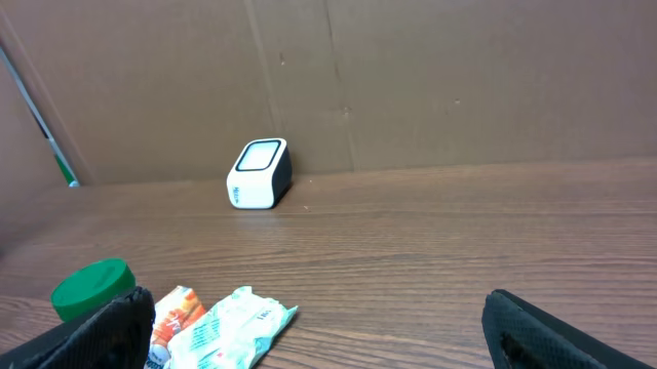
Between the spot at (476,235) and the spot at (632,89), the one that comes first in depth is the spot at (476,235).
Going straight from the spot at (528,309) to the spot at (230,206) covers 23.1 inches.
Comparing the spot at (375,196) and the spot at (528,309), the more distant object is the spot at (375,196).
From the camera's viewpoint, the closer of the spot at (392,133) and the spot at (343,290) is the spot at (343,290).
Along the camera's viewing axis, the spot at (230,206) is 24.3 inches out.
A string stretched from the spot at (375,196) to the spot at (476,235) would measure 7.1 inches.
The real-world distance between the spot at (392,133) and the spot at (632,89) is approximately 13.8 inches.
